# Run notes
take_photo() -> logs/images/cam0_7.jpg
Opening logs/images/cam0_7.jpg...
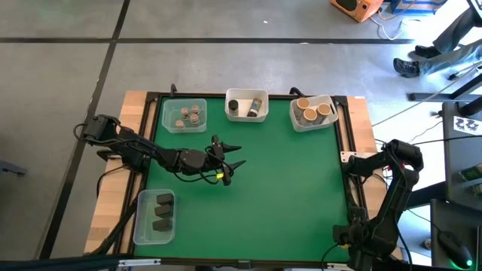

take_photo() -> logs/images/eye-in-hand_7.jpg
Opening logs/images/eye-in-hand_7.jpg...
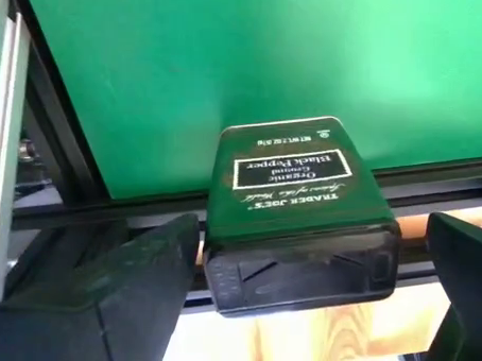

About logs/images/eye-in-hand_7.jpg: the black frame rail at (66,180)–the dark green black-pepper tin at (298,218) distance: 134 millimetres
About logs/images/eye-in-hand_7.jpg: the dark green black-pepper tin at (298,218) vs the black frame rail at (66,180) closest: the dark green black-pepper tin
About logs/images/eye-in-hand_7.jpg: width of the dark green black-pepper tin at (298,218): 55 millimetres
